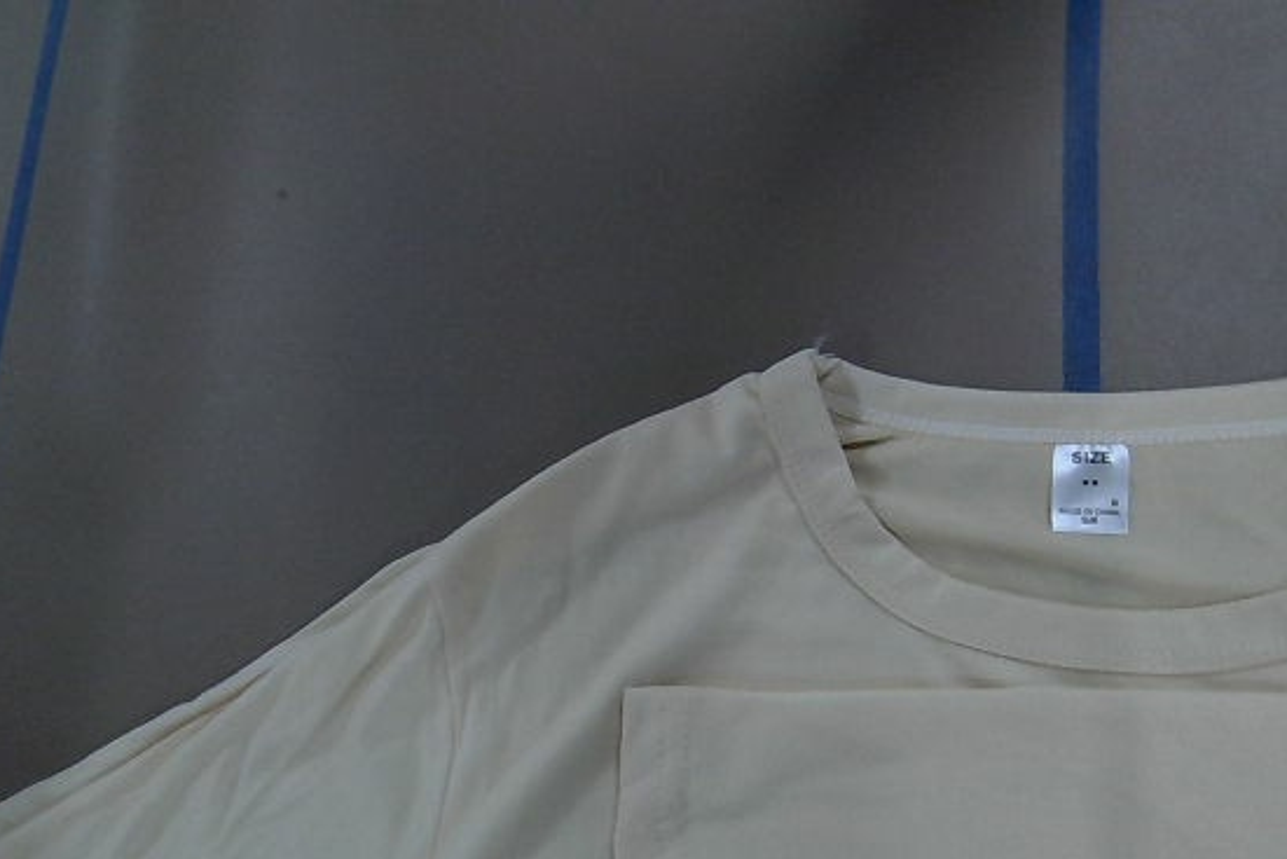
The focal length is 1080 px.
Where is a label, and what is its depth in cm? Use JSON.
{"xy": [1089, 473], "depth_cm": 30.7}
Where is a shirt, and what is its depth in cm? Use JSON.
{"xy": [778, 773], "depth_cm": 31.1}
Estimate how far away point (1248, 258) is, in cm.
30.9
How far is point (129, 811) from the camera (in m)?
0.363
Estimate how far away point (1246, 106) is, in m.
0.317
